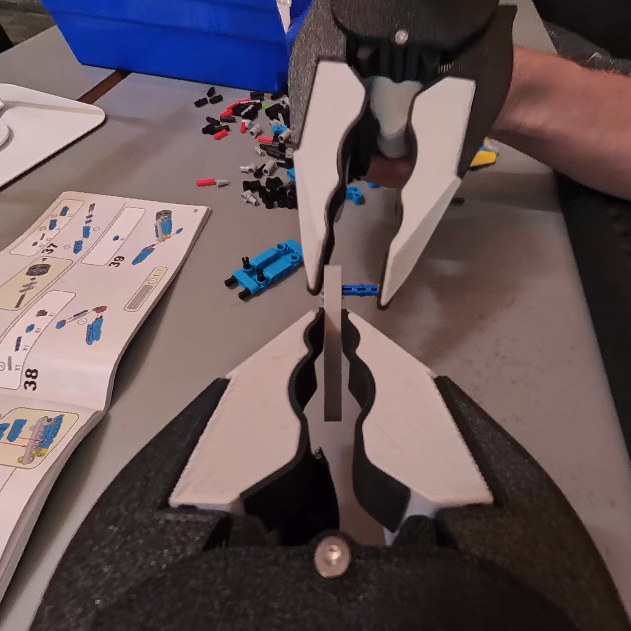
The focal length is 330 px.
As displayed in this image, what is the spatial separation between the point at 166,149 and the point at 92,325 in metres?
0.22

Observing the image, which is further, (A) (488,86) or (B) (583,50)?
(B) (583,50)

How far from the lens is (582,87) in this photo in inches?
9.19

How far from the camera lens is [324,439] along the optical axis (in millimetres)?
180

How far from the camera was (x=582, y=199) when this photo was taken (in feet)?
0.93

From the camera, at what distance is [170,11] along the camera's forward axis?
15.45 inches

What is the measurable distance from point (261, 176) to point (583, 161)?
27.0 cm

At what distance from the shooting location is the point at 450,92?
14.8 cm

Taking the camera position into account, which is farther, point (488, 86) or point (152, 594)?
point (488, 86)

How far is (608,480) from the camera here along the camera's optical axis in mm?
162

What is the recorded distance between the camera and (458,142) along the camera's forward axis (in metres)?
0.14

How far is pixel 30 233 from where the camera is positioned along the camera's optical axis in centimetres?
27.7

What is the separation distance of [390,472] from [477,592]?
25mm

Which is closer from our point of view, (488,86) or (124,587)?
(124,587)

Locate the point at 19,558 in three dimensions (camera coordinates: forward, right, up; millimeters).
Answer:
(146, -130, -109)

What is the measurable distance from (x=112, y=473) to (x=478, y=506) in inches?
7.21

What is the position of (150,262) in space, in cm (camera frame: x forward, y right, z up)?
(25.7, -12.0, 3.6)

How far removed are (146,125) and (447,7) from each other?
1.122ft

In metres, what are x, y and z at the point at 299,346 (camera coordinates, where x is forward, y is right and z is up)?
(0.108, -0.004, -0.011)

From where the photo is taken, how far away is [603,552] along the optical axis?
142 millimetres

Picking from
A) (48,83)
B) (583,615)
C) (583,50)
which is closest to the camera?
(583,615)

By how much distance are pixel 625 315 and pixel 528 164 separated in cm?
21.1

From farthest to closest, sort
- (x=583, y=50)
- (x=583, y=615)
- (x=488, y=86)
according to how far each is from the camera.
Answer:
(x=583, y=50)
(x=488, y=86)
(x=583, y=615)
